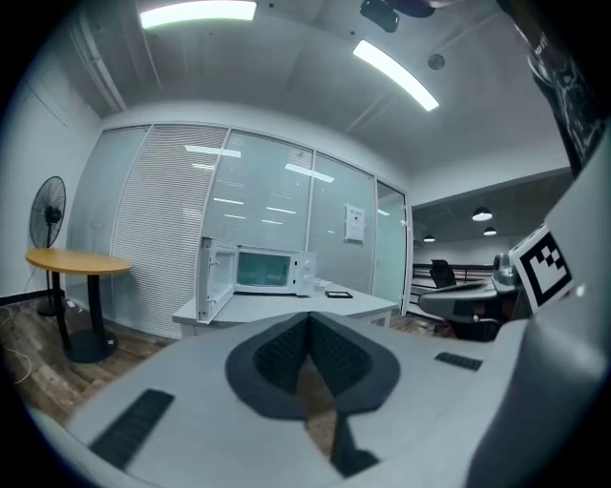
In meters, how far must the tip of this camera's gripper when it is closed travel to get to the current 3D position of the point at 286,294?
0.728

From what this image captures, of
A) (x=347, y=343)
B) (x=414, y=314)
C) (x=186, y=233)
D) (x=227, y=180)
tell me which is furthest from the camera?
(x=414, y=314)

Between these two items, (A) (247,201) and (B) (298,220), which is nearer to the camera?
(A) (247,201)

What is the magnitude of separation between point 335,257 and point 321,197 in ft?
2.451

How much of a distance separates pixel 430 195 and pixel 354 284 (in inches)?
91.06

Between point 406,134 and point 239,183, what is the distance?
10.222 feet

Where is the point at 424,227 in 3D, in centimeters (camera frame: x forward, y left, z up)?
(287.6, -281.8, 38.5)

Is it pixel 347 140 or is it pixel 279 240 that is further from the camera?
pixel 347 140

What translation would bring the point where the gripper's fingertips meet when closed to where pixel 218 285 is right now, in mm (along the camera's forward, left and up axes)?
(313, 300, -86)

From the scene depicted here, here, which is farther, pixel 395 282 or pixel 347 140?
pixel 395 282

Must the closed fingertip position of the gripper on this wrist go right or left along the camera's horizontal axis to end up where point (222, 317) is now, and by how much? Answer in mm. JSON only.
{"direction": "left", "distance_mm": 278}

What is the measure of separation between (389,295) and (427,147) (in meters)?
3.113

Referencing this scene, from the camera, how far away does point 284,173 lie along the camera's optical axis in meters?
1.529

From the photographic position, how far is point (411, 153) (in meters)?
2.489

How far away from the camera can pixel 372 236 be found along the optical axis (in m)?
1.981

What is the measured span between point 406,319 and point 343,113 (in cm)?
372.7

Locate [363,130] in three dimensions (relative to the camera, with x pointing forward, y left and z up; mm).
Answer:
(2119, -1030, 2066)

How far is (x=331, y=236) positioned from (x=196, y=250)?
57.06 inches

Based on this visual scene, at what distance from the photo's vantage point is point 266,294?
75.2 cm

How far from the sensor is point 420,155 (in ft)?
7.686

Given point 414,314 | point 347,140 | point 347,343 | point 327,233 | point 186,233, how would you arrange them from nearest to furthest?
point 347,343, point 186,233, point 327,233, point 347,140, point 414,314

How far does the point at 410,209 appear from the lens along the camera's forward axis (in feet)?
8.041

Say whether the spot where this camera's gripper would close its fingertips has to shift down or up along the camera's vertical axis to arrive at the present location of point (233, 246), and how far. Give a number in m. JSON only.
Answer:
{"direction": "up", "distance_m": 0.040}

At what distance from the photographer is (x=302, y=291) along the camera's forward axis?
0.759 m

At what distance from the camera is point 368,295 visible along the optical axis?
0.874 metres

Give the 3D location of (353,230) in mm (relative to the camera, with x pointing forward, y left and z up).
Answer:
(1841, -622, 174)

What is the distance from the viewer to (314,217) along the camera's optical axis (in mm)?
1632
